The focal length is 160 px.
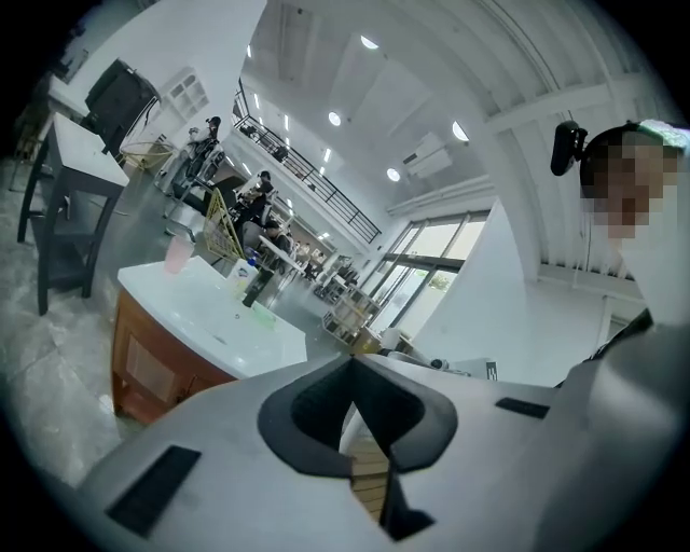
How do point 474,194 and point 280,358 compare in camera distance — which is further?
point 474,194

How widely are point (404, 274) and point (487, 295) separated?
2.485 m

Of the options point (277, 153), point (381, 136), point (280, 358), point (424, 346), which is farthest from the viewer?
point (277, 153)

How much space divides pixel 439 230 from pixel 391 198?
310.0cm

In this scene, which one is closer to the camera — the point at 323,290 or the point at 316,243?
the point at 323,290

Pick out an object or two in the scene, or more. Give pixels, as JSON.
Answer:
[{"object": "cup", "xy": [178, 253]}]

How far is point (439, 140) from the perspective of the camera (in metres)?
3.199

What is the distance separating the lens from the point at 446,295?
254.7 cm

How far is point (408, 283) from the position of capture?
13.418 ft

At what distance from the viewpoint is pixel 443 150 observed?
330.9cm

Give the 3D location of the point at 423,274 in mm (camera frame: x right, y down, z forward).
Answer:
(1862, -22, 3825)

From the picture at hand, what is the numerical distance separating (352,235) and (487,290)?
5.382 meters

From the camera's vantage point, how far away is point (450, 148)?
3262mm

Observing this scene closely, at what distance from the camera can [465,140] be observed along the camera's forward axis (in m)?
2.792

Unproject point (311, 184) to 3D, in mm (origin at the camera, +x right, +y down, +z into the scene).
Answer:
(-1497, -3677, 6038)

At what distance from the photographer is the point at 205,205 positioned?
1467mm

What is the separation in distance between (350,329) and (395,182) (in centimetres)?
578.5

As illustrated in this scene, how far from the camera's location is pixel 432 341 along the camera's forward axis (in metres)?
2.242
